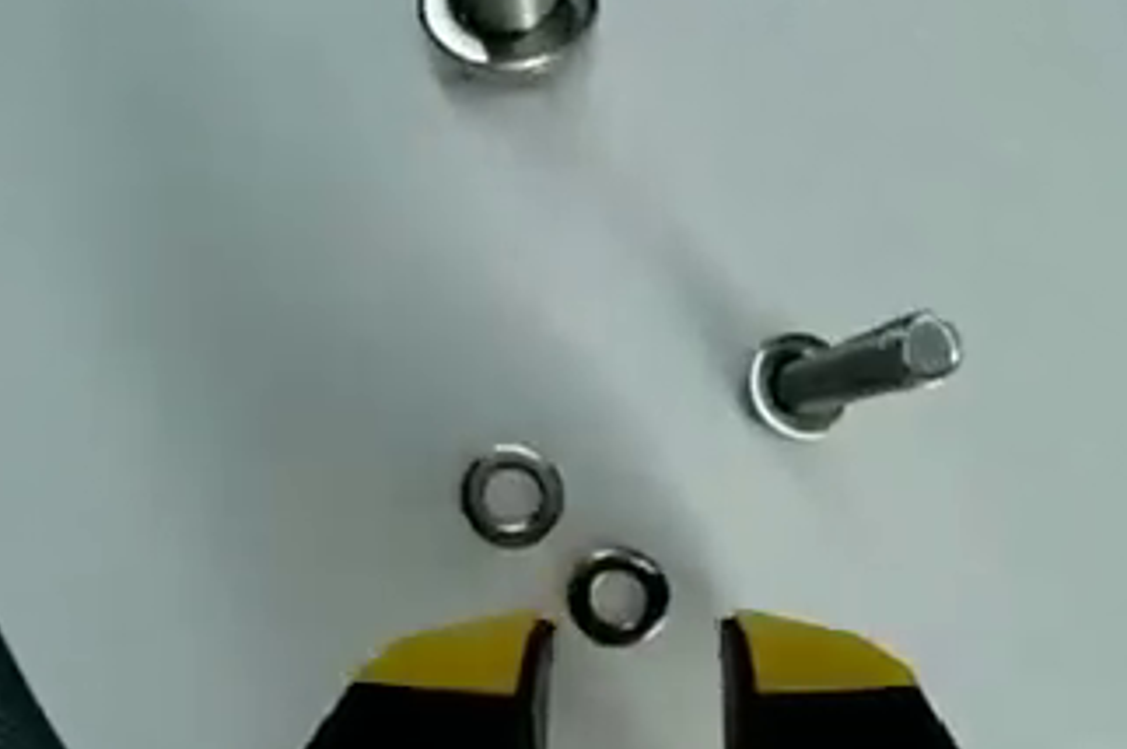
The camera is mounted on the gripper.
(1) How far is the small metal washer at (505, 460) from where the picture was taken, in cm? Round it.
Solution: Depth: 14 centimeters.
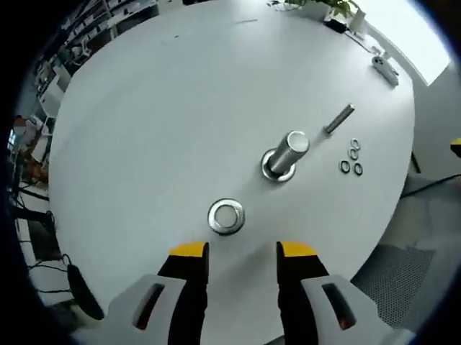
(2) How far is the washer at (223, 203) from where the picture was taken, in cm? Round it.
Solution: Depth: 15 centimeters.
